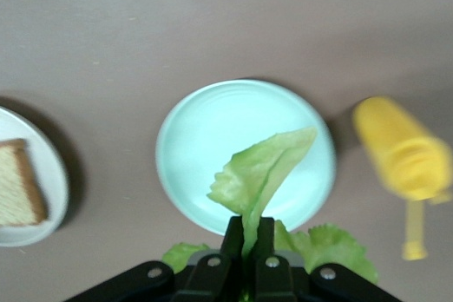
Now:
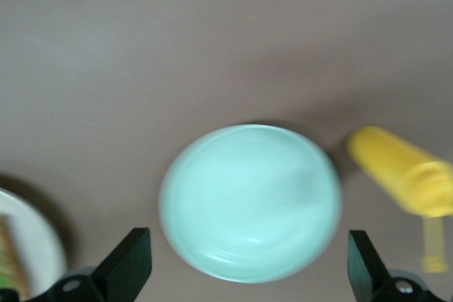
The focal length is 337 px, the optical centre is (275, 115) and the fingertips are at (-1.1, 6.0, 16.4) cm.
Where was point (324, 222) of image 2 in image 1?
[316, 193]
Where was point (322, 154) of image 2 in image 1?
[320, 121]
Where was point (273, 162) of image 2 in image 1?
[269, 121]
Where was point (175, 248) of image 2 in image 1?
[168, 193]
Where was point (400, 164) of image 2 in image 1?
[391, 137]
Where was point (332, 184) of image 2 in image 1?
[328, 154]
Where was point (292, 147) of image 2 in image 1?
[289, 110]
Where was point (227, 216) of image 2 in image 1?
[220, 170]
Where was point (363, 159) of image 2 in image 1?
[362, 132]
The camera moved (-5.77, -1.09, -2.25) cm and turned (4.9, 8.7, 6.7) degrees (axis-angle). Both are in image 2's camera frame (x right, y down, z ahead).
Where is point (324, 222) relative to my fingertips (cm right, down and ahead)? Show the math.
Same point in image 1: (316, 193)
Lens distortion: small
With the camera's turn undone = (316, 193) rotated by (-4.9, -8.7, -6.7) degrees = (276, 221)
Disparity in x = 276 - 324 = -48 px
Pixels from centre = 276 - 275 = 1 px
Depth = (focal length * move right - pixels from centre * move ahead) / disparity = (337 * (-5.77) - 1 * (-2.25)) / (-48) = (-1944.49 - (-2.25)) / (-48) = -1942.24 / (-48) = 40.5 cm
Right of the camera = (x - centre x) * depth / focal length = (324 - 275) * 40.5 / 337 = 5.9 cm
Down from the camera = (y - centre y) * depth / focal length = (222 - 115) * 40.5 / 337 = 12.9 cm
From the fingertips = (right, down, depth) - fingertips = (5.9, 12.9, 40.5) - (-1.1, 6.0, 16.4) = (7.0, 6.9, 24.1) cm
If I closed now, would that point be between the fingertips? no
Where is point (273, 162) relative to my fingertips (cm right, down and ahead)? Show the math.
Same point in image 1: (269, 121)
Lens distortion: small
With the camera's turn undone = (269, 121) rotated by (-4.9, -8.7, -6.7) degrees = (220, 154)
Disparity in x = 220 - 273 = -53 px
Pixels from centre = 220 - 275 = -55 px
Depth = (focal length * move right - pixels from centre * move ahead) / disparity = (337 * (-5.77) - (-55) * (-2.25)) / (-53) = (-1944.49 - 123.75) / (-53) = -2068.24 / (-53) = 39.0 cm
Right of the camera = (x - centre x) * depth / focal length = (273 - 275) * 39.0 / 337 = -0.2 cm
Down from the camera = (y - centre y) * depth / focal length = (162 - 115) * 39.0 / 337 = 5.4 cm
From the fingertips = (right, down, depth) - fingertips = (-0.2, 5.4, 39.0) - (-1.1, 6.0, 16.4) = (0.9, -0.6, 22.6) cm
If I closed now, would that point be between the fingertips? no
